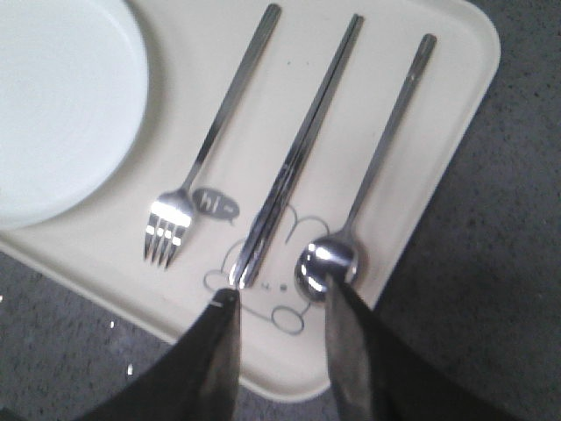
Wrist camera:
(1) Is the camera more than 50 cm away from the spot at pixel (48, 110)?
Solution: No.
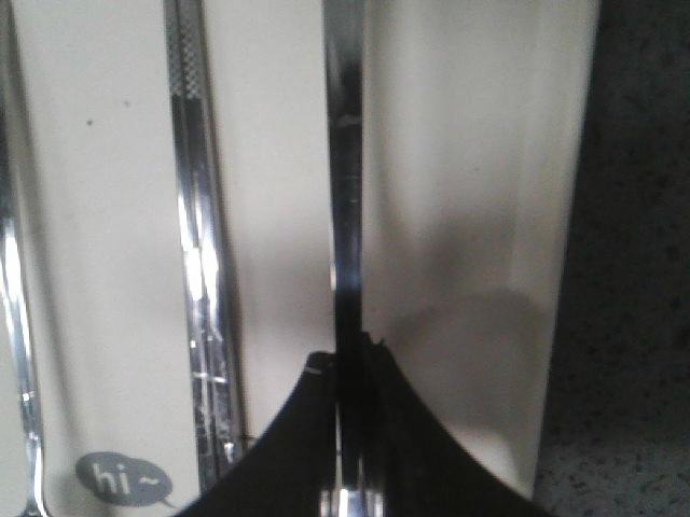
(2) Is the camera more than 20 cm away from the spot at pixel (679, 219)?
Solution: No.
